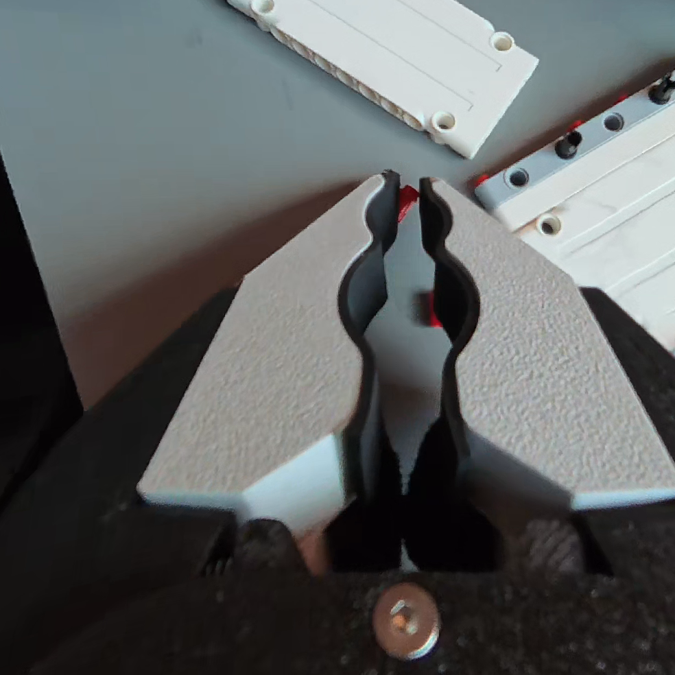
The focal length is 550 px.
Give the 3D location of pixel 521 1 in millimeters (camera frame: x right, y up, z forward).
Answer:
(60, 110, 156)

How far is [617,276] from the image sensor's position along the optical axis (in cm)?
13.8

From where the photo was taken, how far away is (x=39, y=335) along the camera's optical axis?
0.192m

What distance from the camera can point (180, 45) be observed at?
162 mm

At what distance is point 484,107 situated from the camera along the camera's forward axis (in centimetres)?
14.7

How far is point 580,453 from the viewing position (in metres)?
0.068

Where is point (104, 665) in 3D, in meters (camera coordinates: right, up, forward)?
(-0.019, -0.026, 0.056)

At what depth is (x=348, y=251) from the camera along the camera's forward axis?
10.3cm

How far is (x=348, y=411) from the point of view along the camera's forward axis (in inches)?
3.02

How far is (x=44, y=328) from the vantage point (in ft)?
0.631

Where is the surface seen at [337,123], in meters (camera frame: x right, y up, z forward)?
(0.001, 0.065, 0.157)

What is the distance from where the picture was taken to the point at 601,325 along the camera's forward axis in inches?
3.26
